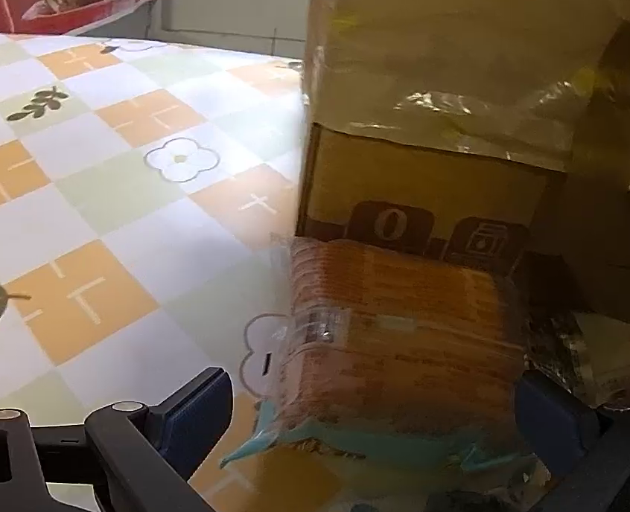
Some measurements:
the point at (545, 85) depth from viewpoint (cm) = 17.8
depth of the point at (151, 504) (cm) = 7.0
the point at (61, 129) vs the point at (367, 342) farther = point at (61, 129)
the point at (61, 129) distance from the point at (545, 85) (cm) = 27.8
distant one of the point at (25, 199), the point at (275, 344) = point at (25, 199)
